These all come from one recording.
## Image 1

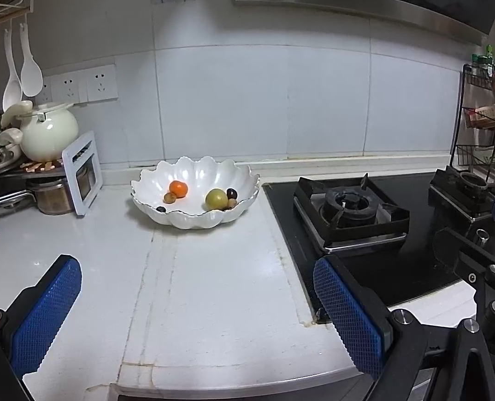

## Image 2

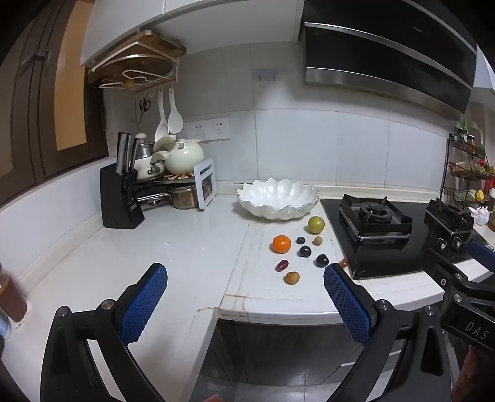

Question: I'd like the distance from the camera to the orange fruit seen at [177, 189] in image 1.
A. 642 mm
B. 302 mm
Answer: A

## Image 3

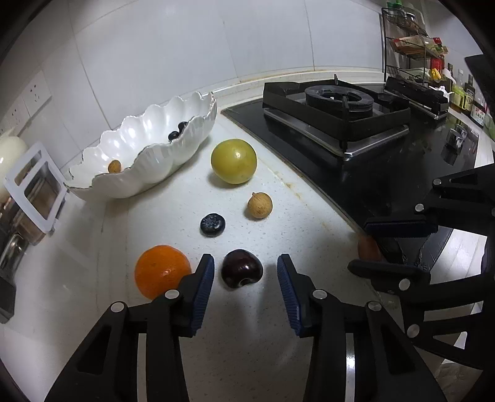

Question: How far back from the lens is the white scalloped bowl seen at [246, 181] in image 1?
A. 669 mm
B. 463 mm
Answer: A

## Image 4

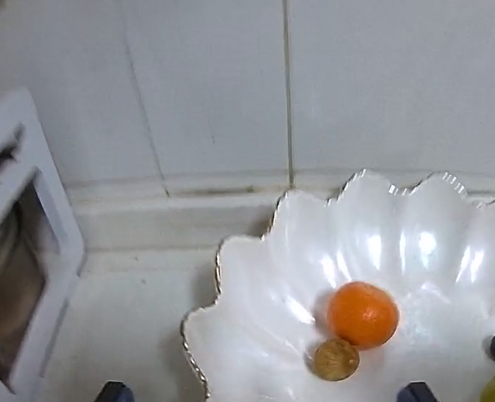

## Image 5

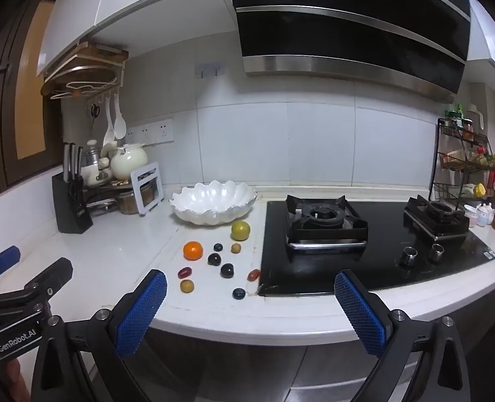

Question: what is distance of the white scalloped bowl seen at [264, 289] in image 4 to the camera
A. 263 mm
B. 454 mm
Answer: A

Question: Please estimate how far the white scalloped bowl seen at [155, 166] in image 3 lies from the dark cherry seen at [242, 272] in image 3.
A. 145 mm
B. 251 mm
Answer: A

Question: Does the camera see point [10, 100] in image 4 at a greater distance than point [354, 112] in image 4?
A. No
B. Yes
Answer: A

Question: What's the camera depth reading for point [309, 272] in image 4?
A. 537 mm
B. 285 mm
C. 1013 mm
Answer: B

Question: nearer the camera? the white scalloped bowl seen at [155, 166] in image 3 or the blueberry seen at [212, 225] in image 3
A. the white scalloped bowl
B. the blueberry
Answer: B

